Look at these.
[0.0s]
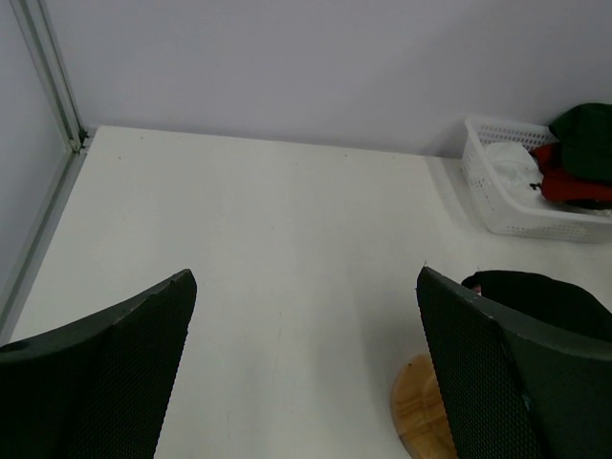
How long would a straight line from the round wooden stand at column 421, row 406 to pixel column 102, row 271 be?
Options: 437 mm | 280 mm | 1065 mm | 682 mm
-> 437 mm
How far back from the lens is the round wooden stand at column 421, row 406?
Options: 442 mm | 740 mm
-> 442 mm
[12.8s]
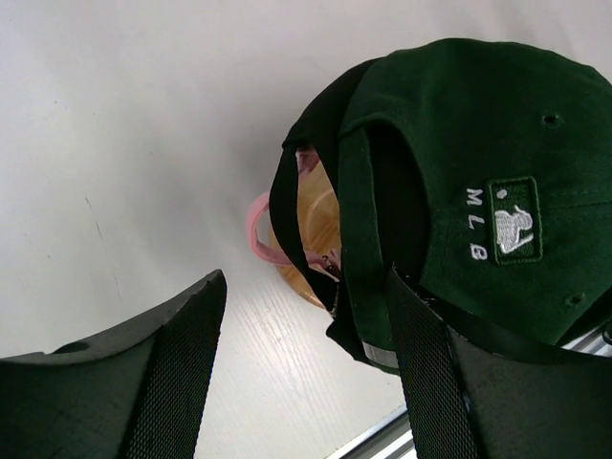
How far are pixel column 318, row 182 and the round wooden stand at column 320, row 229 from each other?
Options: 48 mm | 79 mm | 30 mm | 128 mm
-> 48 mm
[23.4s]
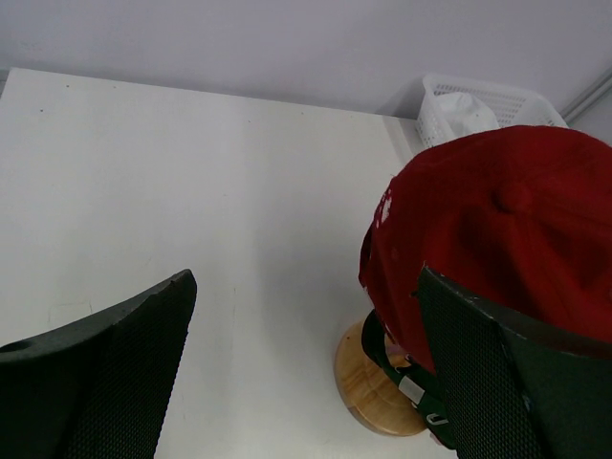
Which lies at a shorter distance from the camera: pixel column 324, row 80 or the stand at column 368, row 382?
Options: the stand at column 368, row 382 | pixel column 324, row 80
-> the stand at column 368, row 382
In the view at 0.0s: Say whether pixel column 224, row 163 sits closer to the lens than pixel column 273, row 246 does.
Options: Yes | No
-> No
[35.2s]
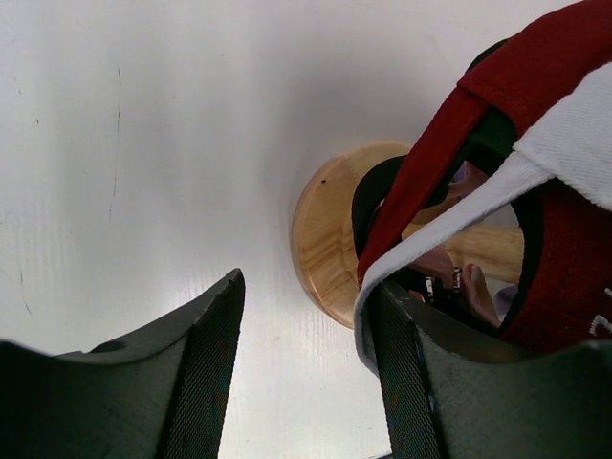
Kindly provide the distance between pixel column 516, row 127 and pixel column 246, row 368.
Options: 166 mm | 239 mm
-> 239 mm
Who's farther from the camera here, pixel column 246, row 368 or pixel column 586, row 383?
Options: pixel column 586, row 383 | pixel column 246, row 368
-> pixel column 246, row 368
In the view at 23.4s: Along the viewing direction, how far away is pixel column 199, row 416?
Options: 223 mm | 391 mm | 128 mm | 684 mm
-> 391 mm
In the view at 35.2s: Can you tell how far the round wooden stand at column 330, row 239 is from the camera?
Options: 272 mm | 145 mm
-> 272 mm
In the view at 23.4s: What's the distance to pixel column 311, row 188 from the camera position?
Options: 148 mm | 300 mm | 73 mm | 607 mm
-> 607 mm
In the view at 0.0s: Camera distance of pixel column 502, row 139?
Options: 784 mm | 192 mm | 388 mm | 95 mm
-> 784 mm
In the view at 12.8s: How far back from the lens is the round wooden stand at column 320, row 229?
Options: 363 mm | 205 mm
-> 363 mm
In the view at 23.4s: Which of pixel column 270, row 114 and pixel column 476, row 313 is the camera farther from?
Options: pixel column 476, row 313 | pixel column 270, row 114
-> pixel column 270, row 114
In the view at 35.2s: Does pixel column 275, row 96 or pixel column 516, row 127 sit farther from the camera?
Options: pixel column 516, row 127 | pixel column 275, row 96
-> pixel column 275, row 96
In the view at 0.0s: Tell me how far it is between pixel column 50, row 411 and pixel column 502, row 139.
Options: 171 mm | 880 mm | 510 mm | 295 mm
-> 880 mm
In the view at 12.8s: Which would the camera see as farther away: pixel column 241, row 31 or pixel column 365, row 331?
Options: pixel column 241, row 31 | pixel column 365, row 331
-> pixel column 241, row 31
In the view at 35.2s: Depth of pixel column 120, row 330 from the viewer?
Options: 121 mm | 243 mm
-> 243 mm
